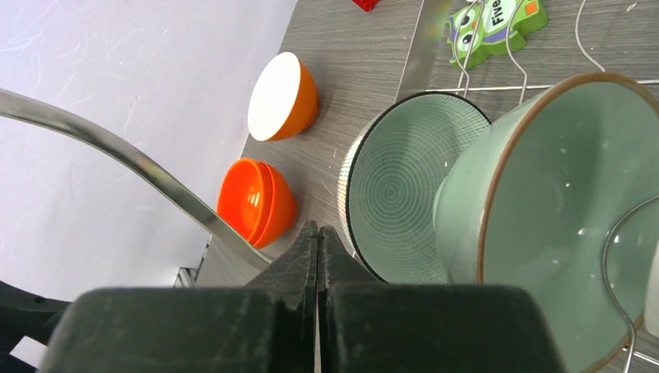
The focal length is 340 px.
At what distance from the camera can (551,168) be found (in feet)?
0.486

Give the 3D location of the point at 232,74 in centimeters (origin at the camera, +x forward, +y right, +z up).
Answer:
(60.5, -16.7, 20.9)

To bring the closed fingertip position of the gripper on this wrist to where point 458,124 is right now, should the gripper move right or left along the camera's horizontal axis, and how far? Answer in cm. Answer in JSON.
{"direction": "right", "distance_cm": 8.1}

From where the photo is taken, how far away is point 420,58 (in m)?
0.244

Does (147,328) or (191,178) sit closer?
(147,328)

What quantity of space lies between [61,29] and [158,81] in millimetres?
133

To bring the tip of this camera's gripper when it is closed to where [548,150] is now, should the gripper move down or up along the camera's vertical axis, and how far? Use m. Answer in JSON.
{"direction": "up", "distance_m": 0.035}

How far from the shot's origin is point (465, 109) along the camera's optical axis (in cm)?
19.0

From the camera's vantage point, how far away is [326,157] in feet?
1.343

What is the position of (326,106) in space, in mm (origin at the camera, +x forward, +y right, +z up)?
(432, 1, 109)

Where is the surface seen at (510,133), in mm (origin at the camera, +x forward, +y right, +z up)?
(107, 59, 18)

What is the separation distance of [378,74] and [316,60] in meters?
0.136

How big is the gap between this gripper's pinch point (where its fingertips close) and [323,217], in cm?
24.1

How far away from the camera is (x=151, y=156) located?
22.84 inches

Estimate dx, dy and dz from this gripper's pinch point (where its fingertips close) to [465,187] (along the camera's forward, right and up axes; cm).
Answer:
(-3.3, 5.2, 1.9)

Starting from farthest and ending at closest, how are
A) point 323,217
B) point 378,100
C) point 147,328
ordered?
point 323,217 > point 378,100 > point 147,328

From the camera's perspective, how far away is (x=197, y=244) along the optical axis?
0.687 m

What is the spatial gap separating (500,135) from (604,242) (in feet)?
0.323

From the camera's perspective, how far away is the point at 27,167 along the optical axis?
491 millimetres

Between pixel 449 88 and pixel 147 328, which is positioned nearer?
pixel 147 328

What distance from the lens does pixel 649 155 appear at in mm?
144

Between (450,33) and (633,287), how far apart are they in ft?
0.816

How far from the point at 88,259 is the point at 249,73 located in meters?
0.436

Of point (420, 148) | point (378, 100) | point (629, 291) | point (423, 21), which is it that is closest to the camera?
point (629, 291)

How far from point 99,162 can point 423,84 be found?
0.526m

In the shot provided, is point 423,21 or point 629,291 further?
point 423,21

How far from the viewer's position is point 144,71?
1.737ft
